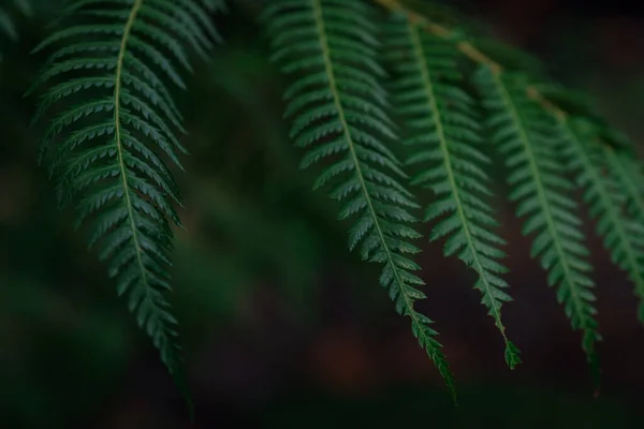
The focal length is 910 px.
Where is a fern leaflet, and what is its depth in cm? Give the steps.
Pixel: (451, 158)
Edges: (406, 19), (512, 367)
Apparent size = sqrt((512 - 406)**2 + (367 - 19)**2) = 364 px
Physical size ~ 17.3 cm
Depth = focal length * physical size / apparent size = 910 * 17.3 / 364 = 43.2 cm
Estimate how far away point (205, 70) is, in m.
0.574
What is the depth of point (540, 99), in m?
0.478
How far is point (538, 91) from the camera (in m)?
0.480
